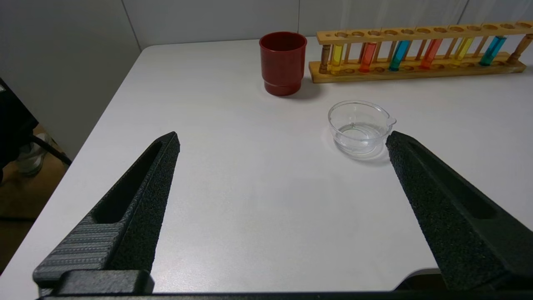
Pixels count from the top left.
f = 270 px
- The red cup @ column 282, row 44 — how wide is it in reality?
[A] 33 mm
[B] 350 mm
[C] 160 mm
[D] 73 mm
- D
- Estimate the distance from the camera to the red cup @ column 282, row 44.
[A] 2350 mm
[B] 486 mm
[C] 822 mm
[D] 1389 mm
- B
- how long the red cup @ column 282, row 44 in real life
[A] 34 mm
[B] 51 mm
[C] 76 mm
[D] 113 mm
- D
